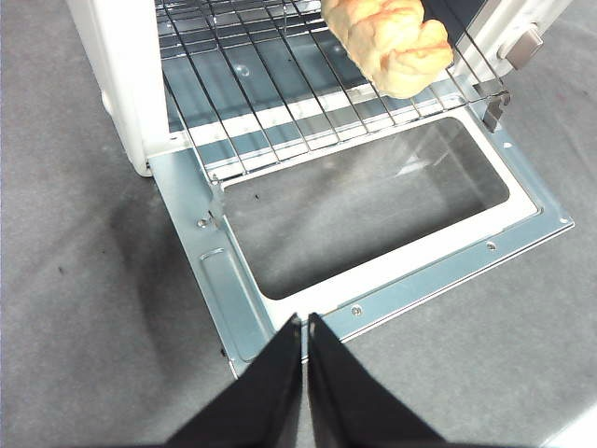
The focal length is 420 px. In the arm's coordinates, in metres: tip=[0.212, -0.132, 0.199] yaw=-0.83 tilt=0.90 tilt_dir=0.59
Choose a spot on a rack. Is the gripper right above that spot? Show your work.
Rack: at (227, 74)
Where the gripper would land: (256, 406)
Offset right in the picture: about -0.042 m
Offset up in the picture: about 0.242 m
Picture right, in the arm's axes = (cos(yaw), sin(yaw)) = (cos(-0.83), sin(-0.83)) = (0.675, -0.738)
Picture up, in the arm's axes = (-sin(yaw), cos(yaw)) = (0.738, 0.675)
Move = offset right * picture right + offset up * picture up = -0.042 * (0.675, -0.738) + 0.242 * (0.738, 0.675) = (0.150, 0.194) m
Target = tip + move = (0.212, -0.132) + (0.150, 0.194) = (0.362, 0.062) m
Length of the move = sqrt(0.150^2 + 0.194^2) = 0.245 m
Lined up (within 0.02 m)? 0.245 >= 0.02, so no
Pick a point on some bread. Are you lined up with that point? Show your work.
Bread: at (401, 51)
Where the gripper would land: (256, 406)
Offset right in the picture: about 0.079 m
Offset up in the picture: about 0.217 m
Picture right, in the arm's axes = (cos(yaw), sin(yaw)) = (cos(-0.83), sin(-0.83)) = (0.675, -0.738)
Picture up, in the arm's axes = (-sin(yaw), cos(yaw)) = (0.738, 0.675)
Move = offset right * picture right + offset up * picture up = 0.079 * (0.675, -0.738) + 0.217 * (0.738, 0.675) = (0.213, 0.088) m
Target = tip + move = (0.212, -0.132) + (0.213, 0.088) = (0.425, -0.044) m
Length of the move = sqrt(0.213^2 + 0.088^2) = 0.230 m
Lined up (within 0.02 m)? 0.230 >= 0.02, so no
